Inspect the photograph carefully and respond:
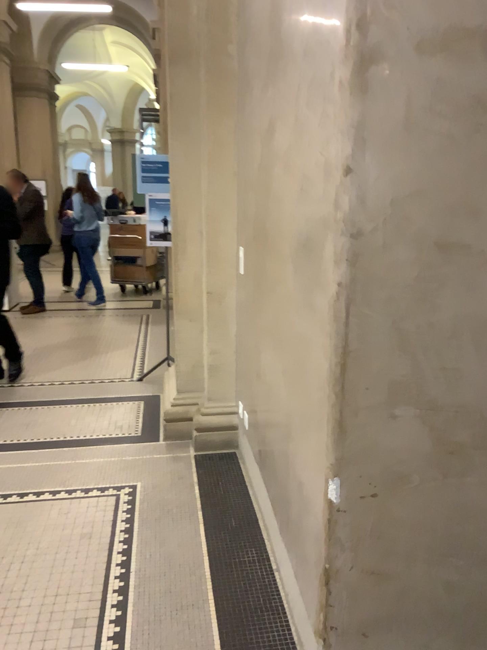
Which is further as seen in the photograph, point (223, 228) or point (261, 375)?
point (223, 228)

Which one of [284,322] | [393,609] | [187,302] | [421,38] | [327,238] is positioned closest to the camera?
[421,38]

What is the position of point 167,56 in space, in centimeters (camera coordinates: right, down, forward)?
(-43, -148, 302)

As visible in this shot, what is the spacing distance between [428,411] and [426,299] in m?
0.29

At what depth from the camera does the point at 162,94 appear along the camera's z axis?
10.1 feet

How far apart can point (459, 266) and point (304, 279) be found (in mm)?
496

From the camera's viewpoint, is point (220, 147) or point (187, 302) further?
point (187, 302)

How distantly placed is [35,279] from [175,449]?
2.39 m

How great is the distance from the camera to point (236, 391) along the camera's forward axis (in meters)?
3.16

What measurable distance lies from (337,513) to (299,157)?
3.45ft

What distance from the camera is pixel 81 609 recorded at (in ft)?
6.60

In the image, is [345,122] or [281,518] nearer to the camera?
[345,122]

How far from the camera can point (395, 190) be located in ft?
4.21

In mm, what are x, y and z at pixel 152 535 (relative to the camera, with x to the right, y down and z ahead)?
(-415, 955, 2445)

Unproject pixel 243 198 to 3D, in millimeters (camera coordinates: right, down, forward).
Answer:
(-5, -614, 2674)

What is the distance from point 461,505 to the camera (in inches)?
56.9

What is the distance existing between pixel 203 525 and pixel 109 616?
2.08 ft

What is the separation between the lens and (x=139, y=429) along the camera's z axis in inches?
140

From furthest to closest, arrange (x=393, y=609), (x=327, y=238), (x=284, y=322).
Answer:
(x=284, y=322)
(x=393, y=609)
(x=327, y=238)

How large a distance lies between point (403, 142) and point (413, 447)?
2.50 feet

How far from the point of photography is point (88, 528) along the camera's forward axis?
8.21 feet

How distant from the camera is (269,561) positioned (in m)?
2.28

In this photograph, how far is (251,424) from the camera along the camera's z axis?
2.72 meters
